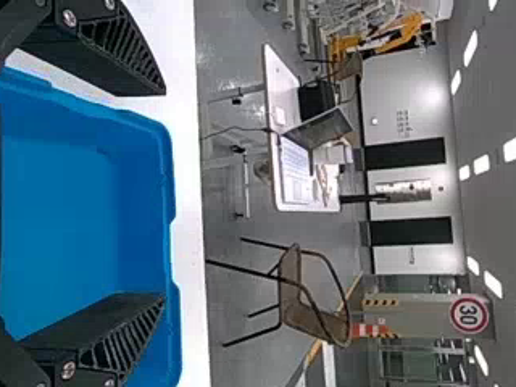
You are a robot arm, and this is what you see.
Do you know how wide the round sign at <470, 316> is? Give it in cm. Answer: Somewhere near 45 centimeters.
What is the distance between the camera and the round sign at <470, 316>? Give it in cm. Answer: Estimated at 434 centimeters.
